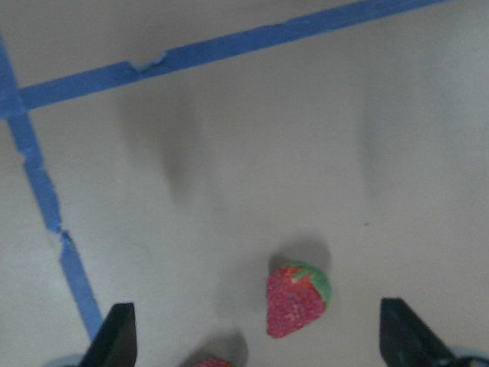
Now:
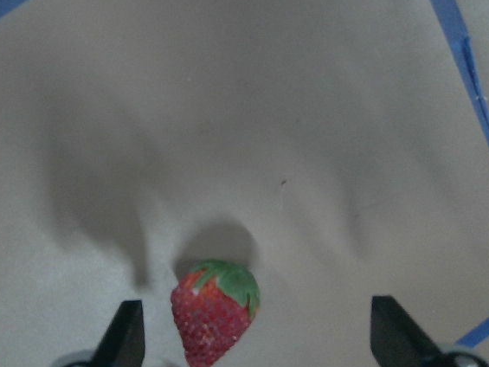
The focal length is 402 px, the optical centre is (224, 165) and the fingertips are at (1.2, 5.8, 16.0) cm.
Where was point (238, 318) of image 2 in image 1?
[318, 308]
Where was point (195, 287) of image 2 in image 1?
[293, 277]
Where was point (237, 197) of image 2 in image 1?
[331, 224]
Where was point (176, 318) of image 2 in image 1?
[270, 294]
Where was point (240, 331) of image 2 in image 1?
[314, 318]
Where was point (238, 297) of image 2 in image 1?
[323, 293]
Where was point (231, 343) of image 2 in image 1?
[305, 324]
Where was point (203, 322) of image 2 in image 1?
[295, 303]
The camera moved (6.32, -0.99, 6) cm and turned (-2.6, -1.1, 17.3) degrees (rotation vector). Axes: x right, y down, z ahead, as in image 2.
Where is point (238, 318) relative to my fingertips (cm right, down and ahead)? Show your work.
Same point in image 1: (318, 308)
Lens distortion: small
With the camera's turn undone = (318, 308) rotated by (2.6, 1.1, -17.3) degrees = (360, 254)
Disparity in x = 360 - 238 = 122 px
Pixels from centre = 360 - 224 = 136 px
Depth = (focal length * move right - pixels from centre * move ahead) / disparity = (402 * 6.32 - 136 * 6) / 122 = (2540.64 - 816) / 122 = 1724.64 / 122 = 14.1 cm
Right of the camera = (x - centre x) * depth / focal length = (238 - 224) * 14.1 / 402 = 0.5 cm
Down from the camera = (y - centre y) * depth / focal length = (318 - 165) * 14.1 / 402 = 5.4 cm
Offset = (right, down, depth) - fingertips = (0.5, 5.4, 14.1) - (1.2, 5.8, 16.0) = (-0.7, -0.4, -1.9) cm
Between the fingers? yes
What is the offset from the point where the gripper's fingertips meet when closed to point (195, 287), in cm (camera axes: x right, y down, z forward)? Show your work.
Same point in image 1: (293, 277)
Lens distortion: small
With the camera's turn undone = (293, 277) rotated by (2.6, 1.1, -17.3) degrees = (327, 232)
Disparity in x = 327 - 195 = 132 px
Pixels from centre = 327 - 224 = 103 px
Depth = (focal length * move right - pixels from centre * move ahead) / disparity = (402 * 6.32 - 103 * 6) / 132 = (2540.64 - 618) / 132 = 1922.64 / 132 = 14.6 cm
Right of the camera = (x - centre x) * depth / focal length = (195 - 224) * 14.6 / 402 = -1.1 cm
Down from the camera = (y - centre y) * depth / focal length = (287 - 165) * 14.6 / 402 = 4.4 cm
Offset = (right, down, depth) - fingertips = (-1.1, 4.4, 14.6) - (1.2, 5.8, 16.0) = (-2.3, -1.4, -1.4) cm
Between the fingers? maybe
